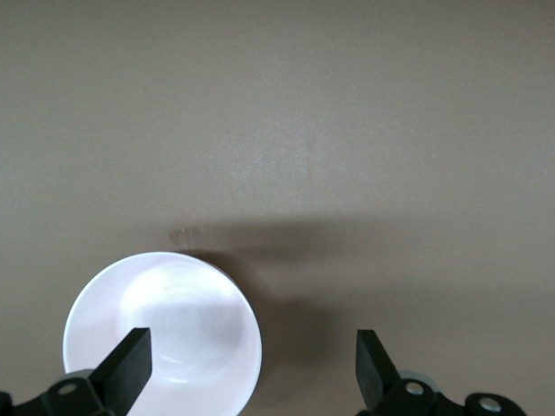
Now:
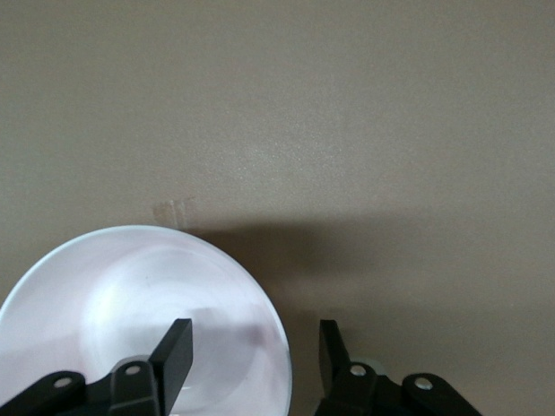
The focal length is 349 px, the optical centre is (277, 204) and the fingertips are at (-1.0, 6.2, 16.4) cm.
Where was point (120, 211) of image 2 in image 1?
[145, 236]
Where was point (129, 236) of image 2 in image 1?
[150, 257]
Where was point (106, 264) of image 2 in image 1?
[135, 275]
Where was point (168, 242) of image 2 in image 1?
[180, 259]
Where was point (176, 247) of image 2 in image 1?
[186, 262]
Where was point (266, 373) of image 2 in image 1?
[248, 351]
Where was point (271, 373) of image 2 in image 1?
[250, 351]
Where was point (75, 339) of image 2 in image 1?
[114, 325]
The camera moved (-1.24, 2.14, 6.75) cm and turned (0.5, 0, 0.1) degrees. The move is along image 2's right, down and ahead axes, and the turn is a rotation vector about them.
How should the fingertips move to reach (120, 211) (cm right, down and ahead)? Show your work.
In image 1: (145, 236)
Lens distortion: small
With the camera's turn undone = (145, 236) rotated by (-0.5, 0, -0.1) degrees = (145, 239)
Disparity in y = 239 − 211 = 28 px
Pixels from centre = 239 − 204 = 35 px
Depth = (focal length × move down − pixels from centre × move ahead) / disparity = (349 × 2.14 − 35 × 6.75) / 28 = (746.86 − 236.25) / 28 = 510.61 / 28 = 18.2 cm
Right of the camera = (x − centre x) × depth / focal length = (120 − 277) × 18.2 / 349 = -8.2 cm
Down from the camera = (y − centre y) × depth / focal length = (211 − 204) × 18.2 / 349 = 0.4 cm
From the fingertips = (right, down, depth) − fingertips = (-8.2, 0.4, 18.2) − (-1.0, 6.2, 16.4) = (-7.2, -5.8, 1.8) cm
Is that point where the fingertips would close? no
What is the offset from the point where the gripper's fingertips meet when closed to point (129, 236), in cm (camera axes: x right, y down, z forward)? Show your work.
In image 1: (150, 257)
Lens distortion: small
With the camera's turn undone = (150, 257) rotated by (-0.5, 0, -0.1) degrees = (150, 260)
Disparity in y = 260 − 236 = 24 px
Pixels from centre = 260 − 204 = 56 px
Depth = (focal length × move down − pixels from centre × move ahead) / disparity = (349 × 2.14 − 56 × 6.75) / 24 = (746.86 − 378) / 24 = 368.86 / 24 = 15.4 cm
Right of the camera = (x − centre x) × depth / focal length = (129 − 277) × 15.4 / 349 = -6.5 cm
Down from the camera = (y − centre y) × depth / focal length = (236 − 204) × 15.4 / 349 = 1.4 cm
From the fingertips = (right, down, depth) − fingertips = (-6.5, 1.4, 15.4) − (-1.0, 6.2, 16.4) = (-5.5, -4.8, -1.0) cm
Is that point where the fingertips would close? no
